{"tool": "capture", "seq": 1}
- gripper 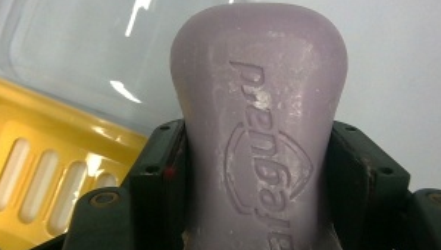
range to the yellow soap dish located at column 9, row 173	18 cm
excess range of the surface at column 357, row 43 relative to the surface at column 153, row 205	11 cm
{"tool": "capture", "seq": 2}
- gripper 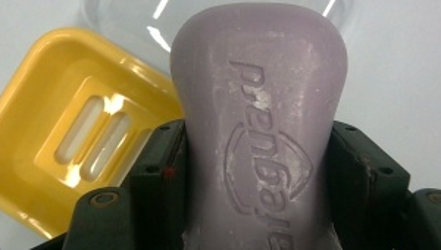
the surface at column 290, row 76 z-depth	9 cm
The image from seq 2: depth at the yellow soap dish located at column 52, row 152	17 cm
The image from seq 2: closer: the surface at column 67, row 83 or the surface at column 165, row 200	The surface at column 165, row 200
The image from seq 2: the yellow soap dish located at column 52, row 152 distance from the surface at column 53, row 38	6 cm
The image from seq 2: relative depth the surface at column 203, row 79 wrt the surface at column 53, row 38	-6 cm
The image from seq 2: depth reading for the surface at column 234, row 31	9 cm
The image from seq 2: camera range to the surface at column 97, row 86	18 cm
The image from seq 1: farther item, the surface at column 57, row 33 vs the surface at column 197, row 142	The surface at column 57, row 33
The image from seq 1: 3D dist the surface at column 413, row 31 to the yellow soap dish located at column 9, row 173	24 cm
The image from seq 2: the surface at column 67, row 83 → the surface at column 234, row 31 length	12 cm
